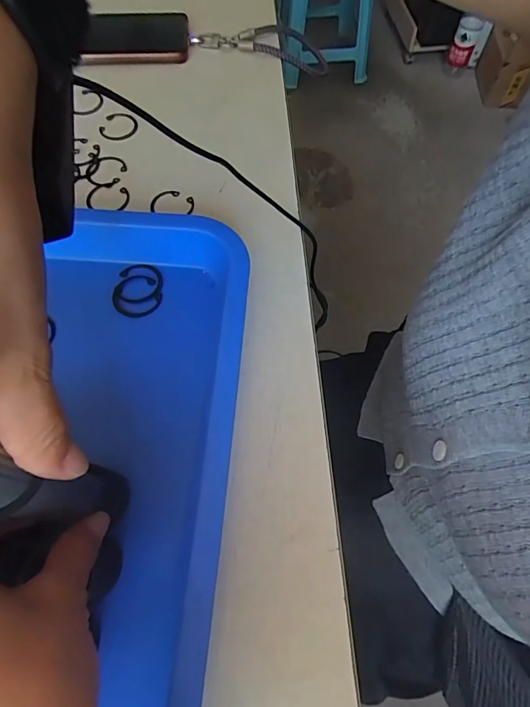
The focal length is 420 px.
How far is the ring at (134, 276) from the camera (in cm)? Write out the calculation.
Endpoints: (116, 285), (162, 285)
Real size ≈ 3.5 cm
Size in pixels = 162 − 116 = 46 px
Distance = focal length × real size / size in pixels = 420 × 3.5 / 46 = 32.0 cm
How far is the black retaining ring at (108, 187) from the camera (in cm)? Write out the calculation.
Endpoints: (85, 197), (130, 197)
Real size ≈ 3.8 cm
Size in pixels = 130 − 85 = 45 px
Distance = focal length × real size / size in pixels = 420 × 3.8 / 45 = 35.5 cm
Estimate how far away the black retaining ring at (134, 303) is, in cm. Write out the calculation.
Endpoints: (111, 295), (162, 295)
Real size ≈ 3.8 cm
Size in pixels = 162 − 111 = 51 px
Distance = focal length × real size / size in pixels = 420 × 3.8 / 51 = 31.3 cm
